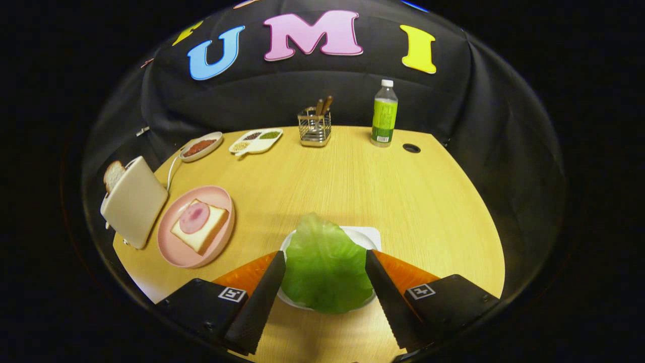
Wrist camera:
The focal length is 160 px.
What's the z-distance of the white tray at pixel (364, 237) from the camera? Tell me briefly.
Depth: 22.1 centimetres.
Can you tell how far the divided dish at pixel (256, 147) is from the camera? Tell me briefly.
About 45.0 centimetres.
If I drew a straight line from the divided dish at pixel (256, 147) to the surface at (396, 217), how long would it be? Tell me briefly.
Best guess: 42.9 centimetres.
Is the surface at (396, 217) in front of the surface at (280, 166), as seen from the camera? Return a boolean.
True
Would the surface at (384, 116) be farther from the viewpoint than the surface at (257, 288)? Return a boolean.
True
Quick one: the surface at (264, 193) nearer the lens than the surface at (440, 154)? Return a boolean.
True
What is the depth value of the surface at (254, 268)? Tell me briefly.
Somewhere near 10.3 centimetres.
